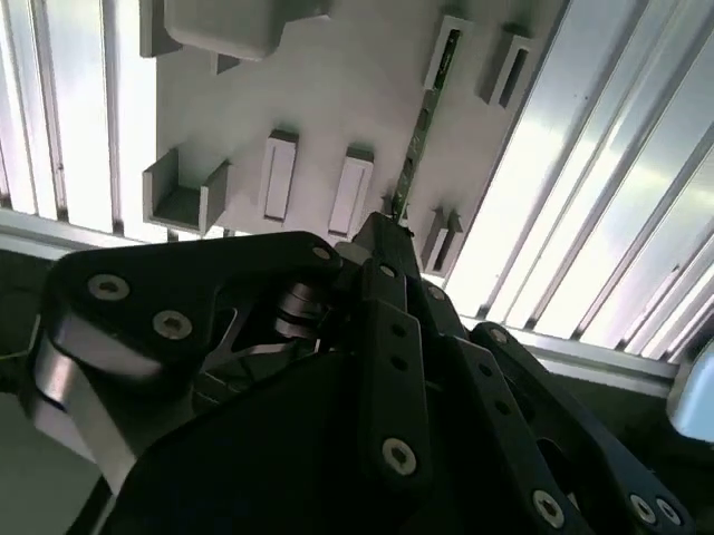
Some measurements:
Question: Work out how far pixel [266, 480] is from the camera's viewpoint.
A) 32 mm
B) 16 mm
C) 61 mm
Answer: C)

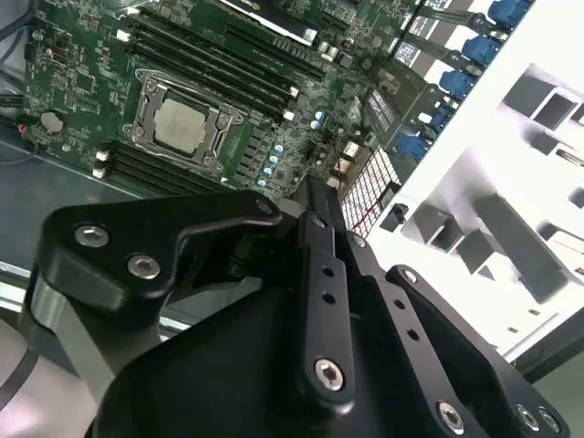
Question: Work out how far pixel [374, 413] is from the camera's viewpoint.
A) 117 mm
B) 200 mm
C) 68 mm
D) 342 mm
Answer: C)

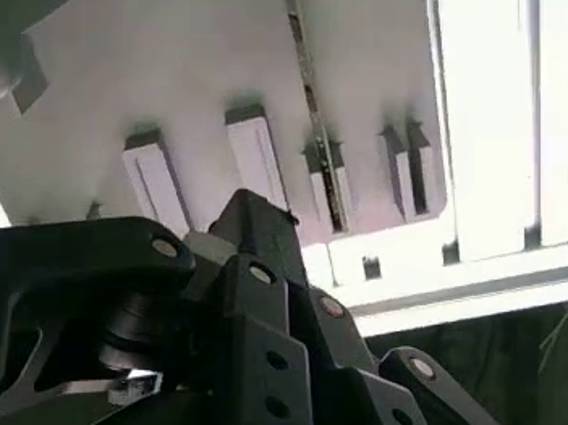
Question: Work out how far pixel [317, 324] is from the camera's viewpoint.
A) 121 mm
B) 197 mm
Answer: A)

